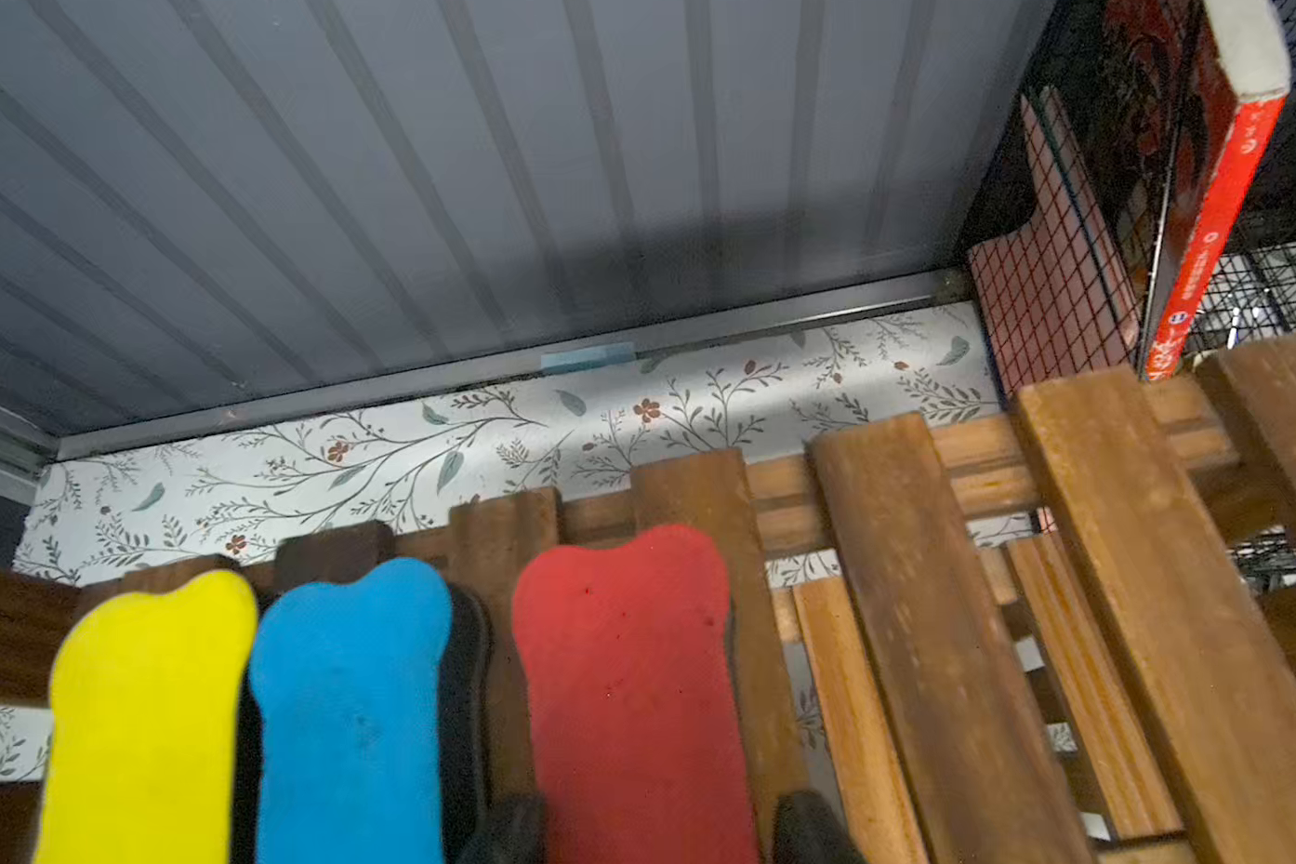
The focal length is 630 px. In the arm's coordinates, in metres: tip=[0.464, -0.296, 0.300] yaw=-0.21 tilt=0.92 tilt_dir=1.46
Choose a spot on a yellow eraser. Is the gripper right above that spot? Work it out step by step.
Yellow eraser: at (138, 780)
Spot straight below the gripper: (652, 822)
Offset right in the image: about -0.087 m
Offset up in the image: about 0.006 m
Image right, in the arm's axes = (cos(yaw), sin(yaw)) = (cos(-0.21), sin(-0.21)) = (0.978, -0.208)
Image up, in the arm's axes = (-sin(yaw), cos(yaw)) = (0.208, 0.978)
Move = offset right * image right + offset up * image up = -0.087 * (0.978, -0.208) + 0.006 * (0.208, 0.978) = (-0.084, 0.024) m
Goal = tip + move = (0.464, -0.296) + (-0.084, 0.024) = (0.380, -0.272) m
Length of the move = sqrt((-0.084)^2 + 0.024^2) = 0.087 m
Lined up (within 0.02 m)? 0.087 >= 0.02, so no
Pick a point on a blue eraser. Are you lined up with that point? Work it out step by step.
Blue eraser: at (350, 762)
Spot straight below the gripper: (652, 822)
Offset right in the image: about -0.049 m
Offset up in the image: about 0.008 m
Image right, in the arm's axes = (cos(yaw), sin(yaw)) = (cos(-0.21), sin(-0.21)) = (0.978, -0.208)
Image up, in the arm's axes = (-sin(yaw), cos(yaw)) = (0.208, 0.978)
Move = offset right * image right + offset up * image up = -0.049 * (0.978, -0.208) + 0.008 * (0.208, 0.978) = (-0.046, 0.018) m
Goal = tip + move = (0.464, -0.296) + (-0.046, 0.018) = (0.418, -0.278) m
Length of the move = sqrt((-0.046)^2 + 0.018^2) = 0.049 m
Lined up (within 0.02 m)? 0.049 >= 0.02, so no
